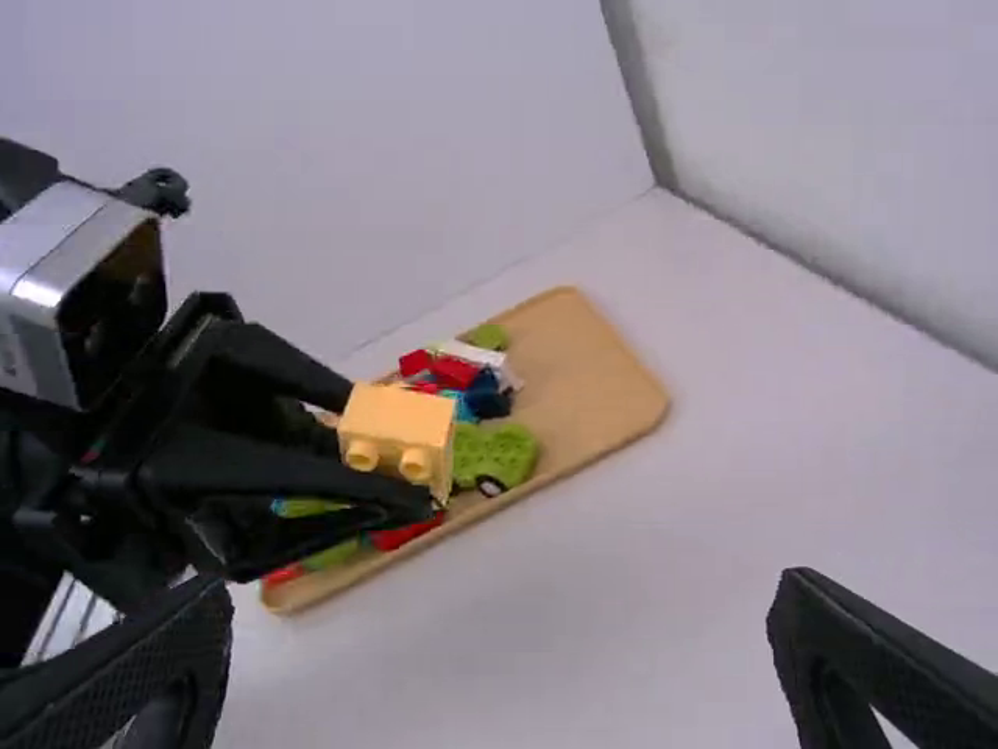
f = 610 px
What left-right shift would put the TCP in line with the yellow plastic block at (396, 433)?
left by 32 mm
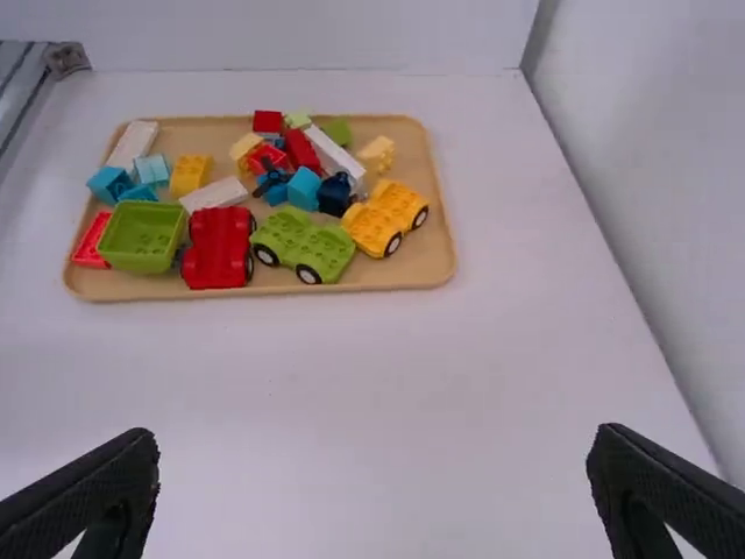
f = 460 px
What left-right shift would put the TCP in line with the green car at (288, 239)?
left by 86 mm
